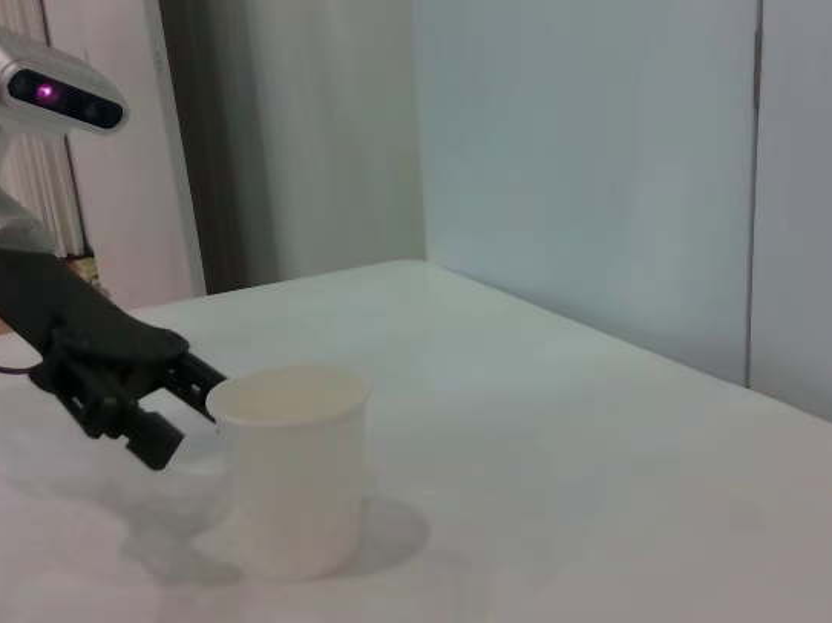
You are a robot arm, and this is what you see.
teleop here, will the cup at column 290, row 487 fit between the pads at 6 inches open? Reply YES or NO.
YES

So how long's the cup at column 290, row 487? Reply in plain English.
The actual length of the cup at column 290, row 487 is close to 3.9 inches.

